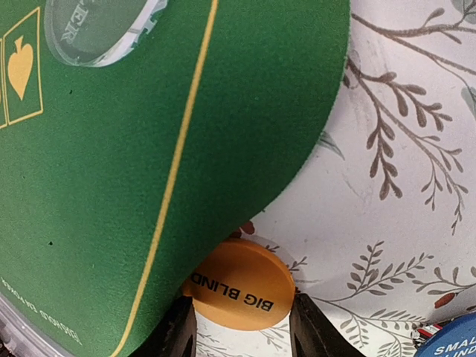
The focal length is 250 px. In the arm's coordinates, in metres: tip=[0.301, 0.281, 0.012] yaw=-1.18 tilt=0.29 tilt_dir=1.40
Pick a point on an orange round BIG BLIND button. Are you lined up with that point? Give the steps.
Orange round BIG BLIND button: pixel (242, 288)
Where the gripper would land: (242, 306)
Gap right in the picture ≈ 0.000 m
Gap up in the picture ≈ 0.010 m
Picture right, in the arm's axes = (cos(yaw), sin(yaw)) = (cos(-1.18), sin(-1.18)) = (0.381, -0.925)
Picture up, in the arm's axes = (-sin(yaw), cos(yaw)) = (0.925, 0.381)
Move = gap right × picture right + gap up × picture up = 0.000 × (0.381, -0.925) + 0.010 × (0.925, 0.381) = (0.009, 0.004) m
New position = tip + move = (0.301, 0.281) + (0.009, 0.004) = (0.310, 0.285) m
Distance to move = √(0.009² + 0.004²) = 0.010 m
Lined up (within 0.02 m)? 0.010 < 0.02, so yes
